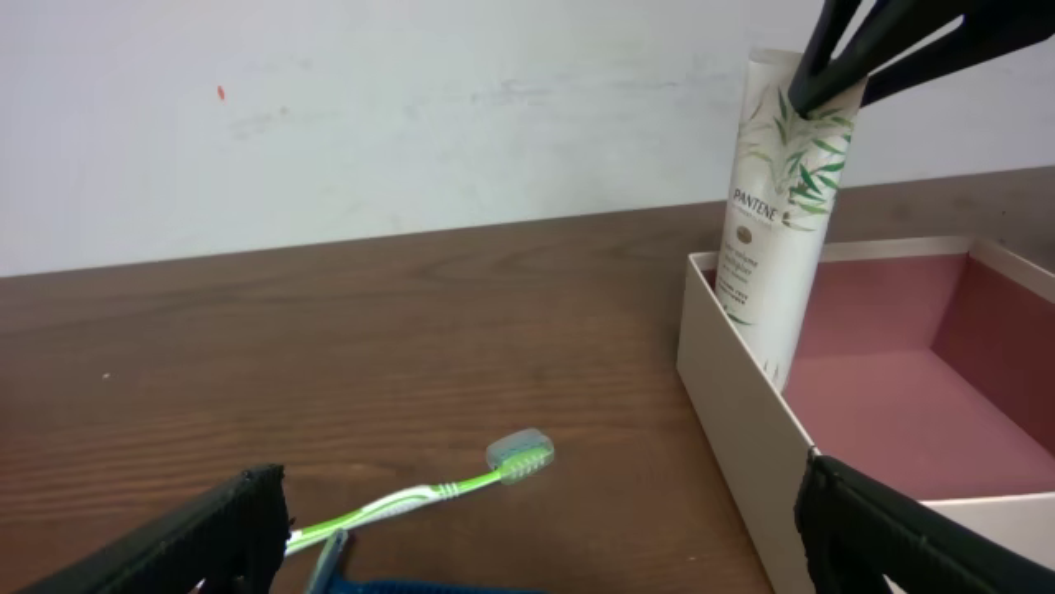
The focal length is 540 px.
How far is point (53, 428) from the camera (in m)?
0.37
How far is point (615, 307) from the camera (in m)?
0.47
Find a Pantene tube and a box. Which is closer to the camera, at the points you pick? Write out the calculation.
Pantene tube: at (788, 162), depth ≈ 25.2 cm
Box: at (917, 396), depth ≈ 35.0 cm
Compare the depths: 25.2 < 35.0
Closer to the camera: Pantene tube
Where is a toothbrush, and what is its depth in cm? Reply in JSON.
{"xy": [521, 452], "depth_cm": 31.5}
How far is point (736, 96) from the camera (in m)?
0.59
